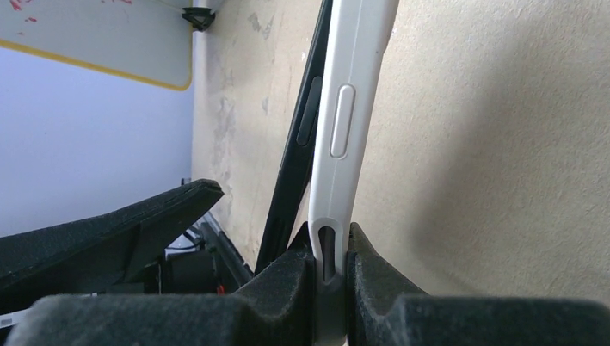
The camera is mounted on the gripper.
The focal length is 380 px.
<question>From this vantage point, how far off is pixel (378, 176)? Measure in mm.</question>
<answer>213mm from the camera.</answer>
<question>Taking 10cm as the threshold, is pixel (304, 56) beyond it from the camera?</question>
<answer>yep</answer>
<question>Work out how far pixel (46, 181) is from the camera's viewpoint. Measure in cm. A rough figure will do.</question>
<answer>Pixel (46, 181) sits about 63cm away.</answer>
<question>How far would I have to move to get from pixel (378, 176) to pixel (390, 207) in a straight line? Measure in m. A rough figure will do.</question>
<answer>Straight line: 0.02m.</answer>
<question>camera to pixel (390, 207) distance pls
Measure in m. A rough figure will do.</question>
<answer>It's roughly 0.20m from the lens.</answer>
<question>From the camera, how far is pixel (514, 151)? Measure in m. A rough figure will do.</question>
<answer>Looks like 0.14m.</answer>
